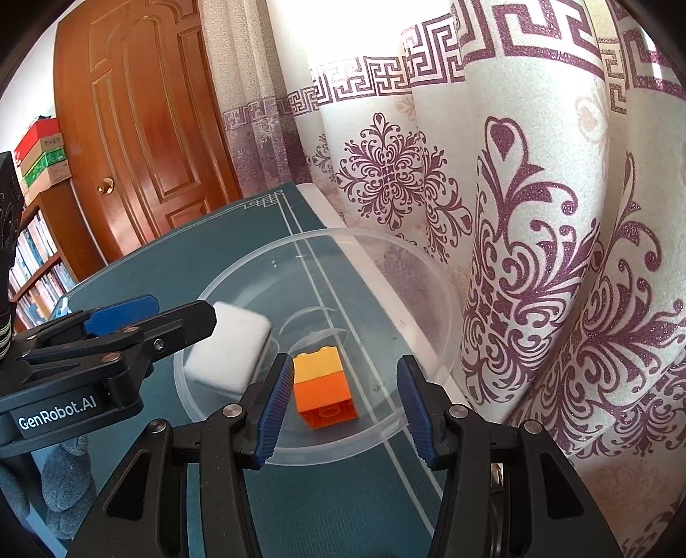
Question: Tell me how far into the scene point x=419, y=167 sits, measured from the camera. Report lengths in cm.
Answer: around 28.5 cm

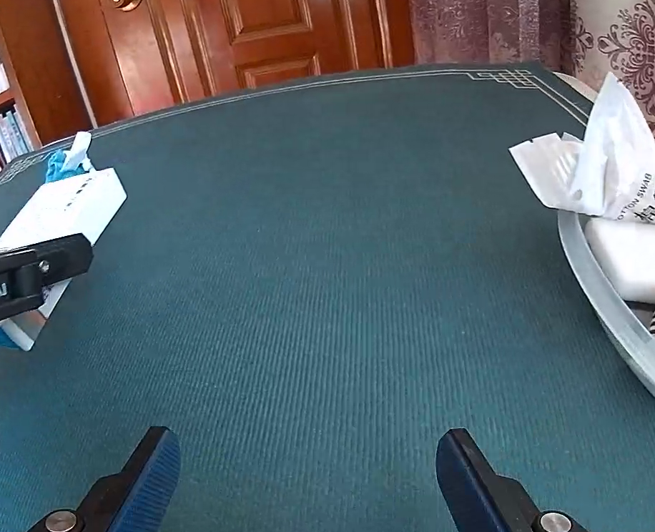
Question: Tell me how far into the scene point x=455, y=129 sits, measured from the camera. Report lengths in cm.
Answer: around 34.6 cm

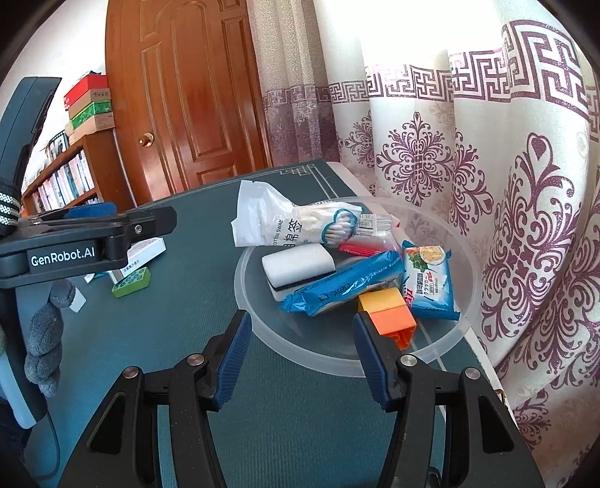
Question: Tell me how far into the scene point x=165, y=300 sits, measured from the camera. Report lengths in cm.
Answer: around 23.4 cm

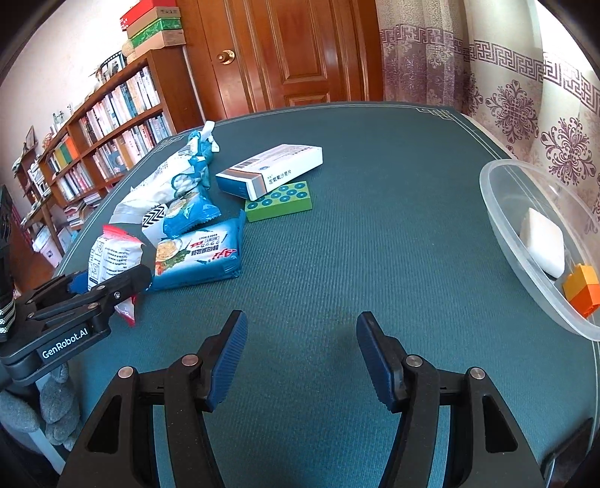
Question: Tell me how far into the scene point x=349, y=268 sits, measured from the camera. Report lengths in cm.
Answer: around 16.2 cm

